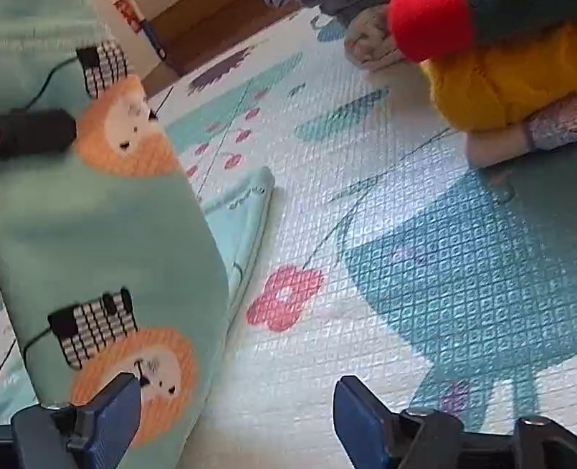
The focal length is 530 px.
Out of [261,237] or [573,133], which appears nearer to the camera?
[573,133]

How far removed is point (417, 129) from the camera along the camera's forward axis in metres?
0.407

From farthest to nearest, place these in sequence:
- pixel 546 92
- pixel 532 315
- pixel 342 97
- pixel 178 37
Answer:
pixel 178 37, pixel 342 97, pixel 546 92, pixel 532 315

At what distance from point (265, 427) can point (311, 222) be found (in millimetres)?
169

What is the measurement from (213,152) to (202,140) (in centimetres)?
6.6

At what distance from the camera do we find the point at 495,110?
28.8 cm

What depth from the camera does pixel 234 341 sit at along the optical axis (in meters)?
0.348

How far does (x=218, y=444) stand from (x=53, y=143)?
0.189m

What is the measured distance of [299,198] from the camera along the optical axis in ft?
1.426

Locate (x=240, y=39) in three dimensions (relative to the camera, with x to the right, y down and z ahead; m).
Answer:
(-0.092, -0.398, 1.037)

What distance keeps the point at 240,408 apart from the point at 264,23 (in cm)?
90.5

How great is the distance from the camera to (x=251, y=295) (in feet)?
1.239

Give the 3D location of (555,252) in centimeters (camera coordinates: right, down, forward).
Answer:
(13.7, 0.8, 24.8)

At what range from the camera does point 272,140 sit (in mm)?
551

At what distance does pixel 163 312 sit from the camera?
0.227 m

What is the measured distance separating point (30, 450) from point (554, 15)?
28.6 cm

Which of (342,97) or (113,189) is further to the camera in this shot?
(342,97)

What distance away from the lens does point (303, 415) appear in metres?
0.270

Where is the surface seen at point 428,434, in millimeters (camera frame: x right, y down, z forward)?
(24, 34, 85)

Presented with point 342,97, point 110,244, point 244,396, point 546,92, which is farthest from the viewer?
point 342,97

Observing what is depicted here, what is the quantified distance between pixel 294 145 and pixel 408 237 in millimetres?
217

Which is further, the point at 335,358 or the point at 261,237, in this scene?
the point at 261,237

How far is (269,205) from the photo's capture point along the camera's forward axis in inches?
17.85
